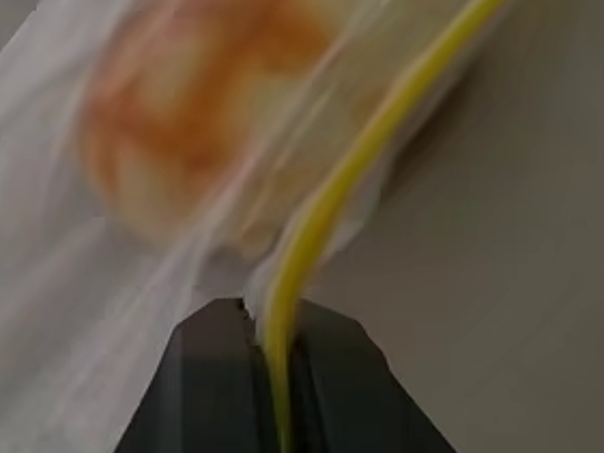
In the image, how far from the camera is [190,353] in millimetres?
79

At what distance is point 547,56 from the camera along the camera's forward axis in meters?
0.168

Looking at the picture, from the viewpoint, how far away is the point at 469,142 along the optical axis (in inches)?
6.32

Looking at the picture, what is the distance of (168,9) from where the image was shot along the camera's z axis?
0.192 meters

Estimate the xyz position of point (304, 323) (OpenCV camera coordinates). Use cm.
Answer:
(0.0, 1.0, 8.5)

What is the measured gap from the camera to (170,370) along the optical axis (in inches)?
3.00

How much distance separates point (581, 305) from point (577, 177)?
1.03 inches

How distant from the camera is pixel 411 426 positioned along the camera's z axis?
73 millimetres

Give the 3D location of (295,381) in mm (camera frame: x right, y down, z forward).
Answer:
(-1, 14, 78)

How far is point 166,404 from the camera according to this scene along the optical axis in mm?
72

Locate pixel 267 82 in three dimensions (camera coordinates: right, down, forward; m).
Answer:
(-0.007, -0.028, 0.168)

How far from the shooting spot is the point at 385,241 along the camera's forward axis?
153 millimetres

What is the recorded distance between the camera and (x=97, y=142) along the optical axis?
0.621 feet
